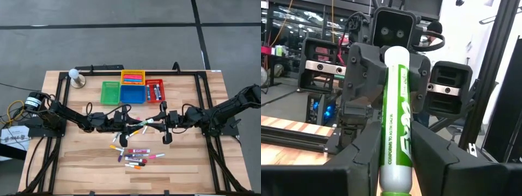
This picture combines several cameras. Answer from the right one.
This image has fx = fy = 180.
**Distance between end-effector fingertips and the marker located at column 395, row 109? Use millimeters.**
Close to 16 millimeters.

